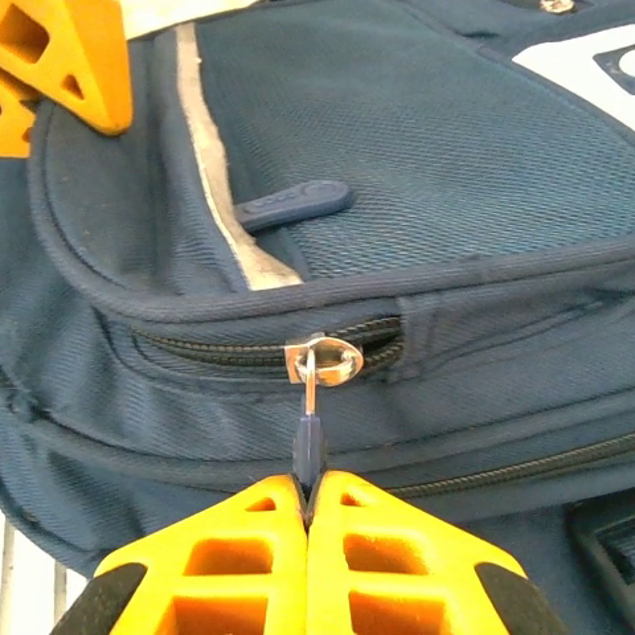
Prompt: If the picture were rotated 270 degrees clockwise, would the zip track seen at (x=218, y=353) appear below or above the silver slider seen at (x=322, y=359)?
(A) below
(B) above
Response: (A) below

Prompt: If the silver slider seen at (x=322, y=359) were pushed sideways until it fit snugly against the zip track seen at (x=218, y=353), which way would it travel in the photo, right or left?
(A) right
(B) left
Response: (B) left

